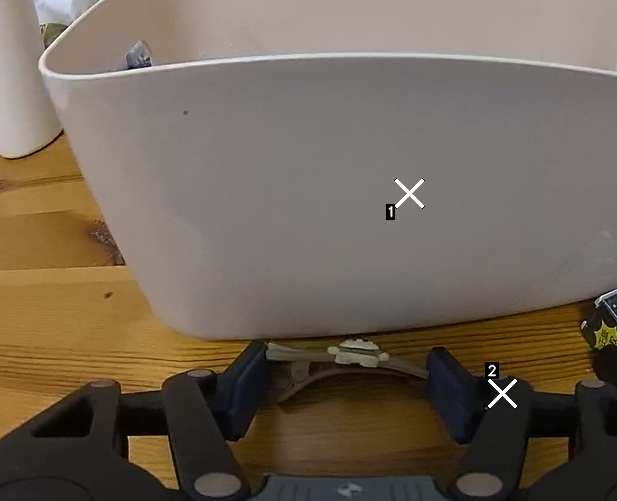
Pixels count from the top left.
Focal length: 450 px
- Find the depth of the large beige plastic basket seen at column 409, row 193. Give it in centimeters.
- I'd say 10.8 centimetres.
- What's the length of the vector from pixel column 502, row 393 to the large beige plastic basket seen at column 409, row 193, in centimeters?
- It's about 5.3 centimetres.
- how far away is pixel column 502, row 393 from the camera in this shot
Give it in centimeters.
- Somewhere near 8.9 centimetres.
